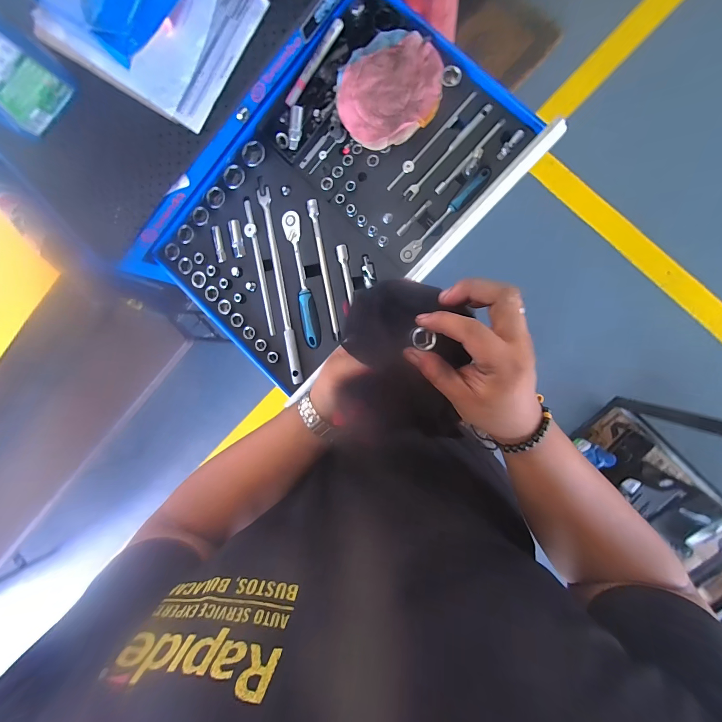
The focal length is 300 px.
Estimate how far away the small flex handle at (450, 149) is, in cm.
49.6
